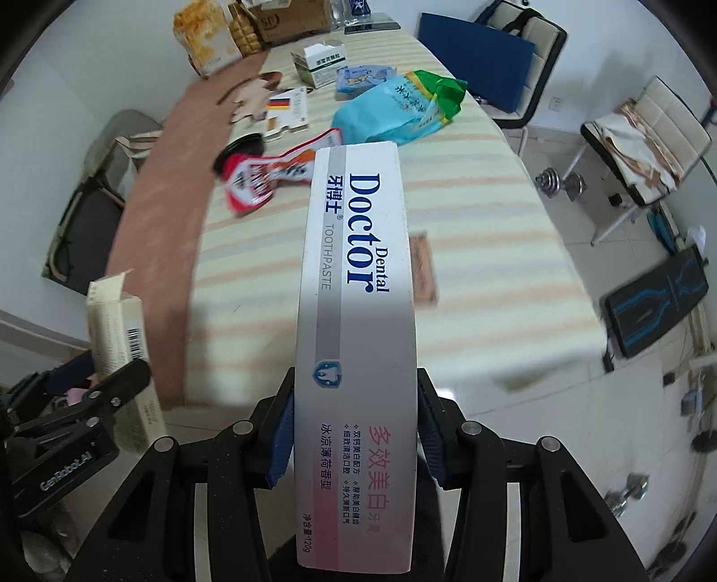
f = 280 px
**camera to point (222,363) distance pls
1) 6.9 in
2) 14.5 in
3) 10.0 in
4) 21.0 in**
3

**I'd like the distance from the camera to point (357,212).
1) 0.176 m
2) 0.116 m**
2

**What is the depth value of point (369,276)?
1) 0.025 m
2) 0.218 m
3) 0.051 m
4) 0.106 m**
4

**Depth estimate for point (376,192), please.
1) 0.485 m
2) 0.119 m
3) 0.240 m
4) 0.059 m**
2

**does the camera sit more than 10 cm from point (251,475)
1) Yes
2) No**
2

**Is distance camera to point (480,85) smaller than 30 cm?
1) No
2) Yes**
1

